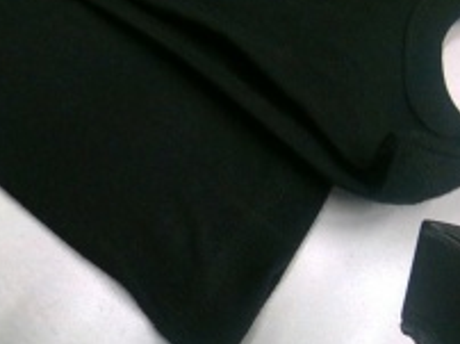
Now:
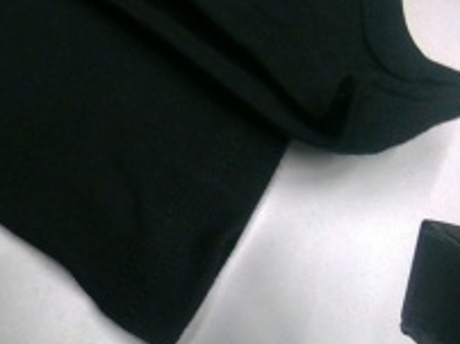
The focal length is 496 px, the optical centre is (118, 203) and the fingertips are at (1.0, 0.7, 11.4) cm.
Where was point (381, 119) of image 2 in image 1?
[419, 174]
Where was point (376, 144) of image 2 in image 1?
[414, 196]
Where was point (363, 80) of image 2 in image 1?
[404, 138]
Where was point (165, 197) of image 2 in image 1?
[217, 232]
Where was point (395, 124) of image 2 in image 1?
[432, 178]
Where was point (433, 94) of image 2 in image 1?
out of view
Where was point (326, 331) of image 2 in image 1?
out of view
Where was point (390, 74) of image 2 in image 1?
[429, 131]
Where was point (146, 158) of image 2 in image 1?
[201, 196]
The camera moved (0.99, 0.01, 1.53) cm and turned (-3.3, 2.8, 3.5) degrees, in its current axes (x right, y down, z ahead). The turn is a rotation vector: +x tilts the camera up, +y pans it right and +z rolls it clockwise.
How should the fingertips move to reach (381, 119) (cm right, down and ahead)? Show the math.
Match in image 1: (419, 174)
Lens distortion: small
With the camera's turn undone = (419, 174) rotated by (3.3, -2.8, -3.5) degrees = (385, 129)
Parallax in y = 129 - 119 = 10 px
Pixels from centre = 129 - 203 = -74 px
Depth = (focal length * move down - pixels from centre * move ahead) / parallax = (496 * 0.01 - (-74) * 1.53) / 10 = (4.96 - (-113.22)) / 10 = 118.18 / 10 = 11.8 cm
Right of the camera = (x - centre x) * depth / focal length = (381 - 118) * 11.8 / 496 = 6.3 cm
Down from the camera = (y - centre y) * depth / focal length = (119 - 203) * 11.8 / 496 = -2.0 cm
From the fingertips = (right, down, depth) - fingertips = (6.3, -2.0, 11.8) - (1.0, 0.7, 11.4) = (5.3, -2.7, 0.4) cm
If I closed now, would that point be between the fingertips? no
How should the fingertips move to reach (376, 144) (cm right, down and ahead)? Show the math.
Match in image 1: (414, 196)
Lens distortion: small
With the camera's turn undone = (414, 196) rotated by (3.3, -2.8, -3.5) degrees = (381, 151)
Parallax in y = 151 - 144 = 7 px, too small to triangulate
Depth by eye ≈ 13.0 cm
Right of the camera = (x - centre x) * depth / focal length = (376 - 118) * 13.0 / 496 = 6.8 cm
Down from the camera = (y - centre y) * depth / focal length = (144 - 203) * 13.0 / 496 = -1.5 cm
From the fingertips = (right, down, depth) - fingertips = (6.8, -1.5, 13.0) - (1.0, 0.7, 11.4) = (5.8, -2.2, 1.6) cm
If I closed now, would that point be between the fingertips? no
